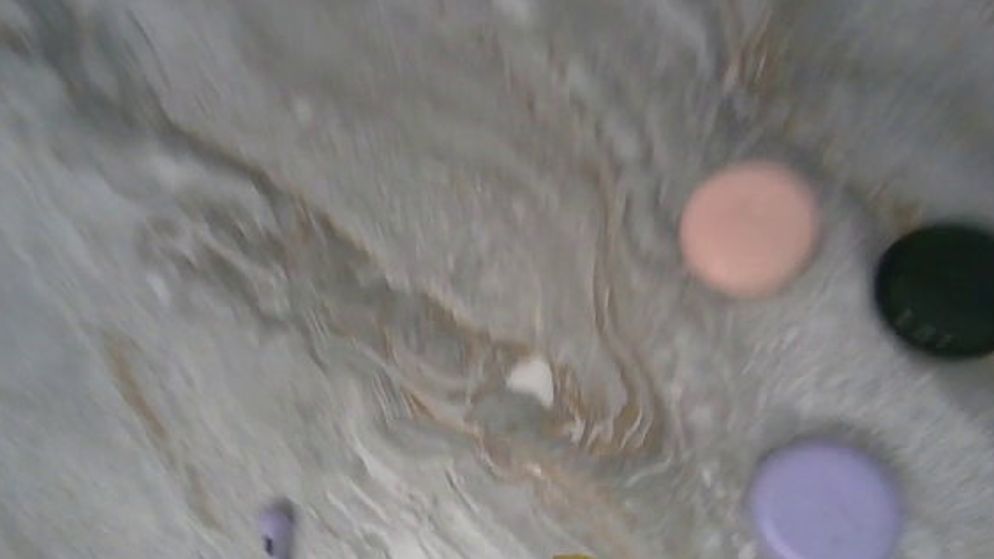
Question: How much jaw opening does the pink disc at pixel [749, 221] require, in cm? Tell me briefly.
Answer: Somewhere near 4.8 cm.

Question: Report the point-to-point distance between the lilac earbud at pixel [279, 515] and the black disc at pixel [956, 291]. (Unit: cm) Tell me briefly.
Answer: Around 27.8 cm, point to point.

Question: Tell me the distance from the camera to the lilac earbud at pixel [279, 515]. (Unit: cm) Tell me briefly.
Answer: 30.3 cm, roughly.

